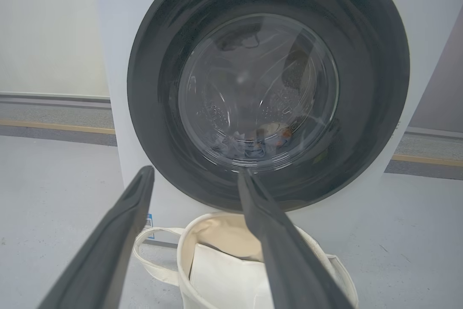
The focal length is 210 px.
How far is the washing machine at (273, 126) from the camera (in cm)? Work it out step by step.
Real size ~ 59.4 cm
Endpoints: (114, 126), (406, 126)
Apparent size = 406 - 114 = 292 px
Depth = focal length * real size / apparent size = 210 * 59.4 / 292 = 42.7 cm
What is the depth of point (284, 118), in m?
0.455
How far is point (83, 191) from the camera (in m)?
0.930
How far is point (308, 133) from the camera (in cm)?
44.1
